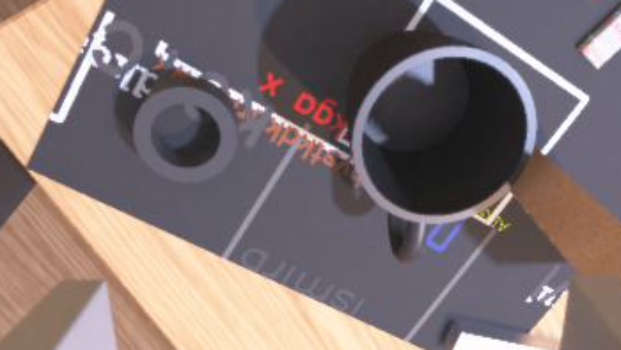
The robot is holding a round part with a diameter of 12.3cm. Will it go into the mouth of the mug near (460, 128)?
No

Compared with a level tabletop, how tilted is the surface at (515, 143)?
88 deg

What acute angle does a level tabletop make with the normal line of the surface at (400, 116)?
90 deg

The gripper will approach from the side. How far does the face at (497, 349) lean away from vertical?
89 deg

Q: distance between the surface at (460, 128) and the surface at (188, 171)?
13.5cm

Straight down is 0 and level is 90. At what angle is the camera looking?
24 deg

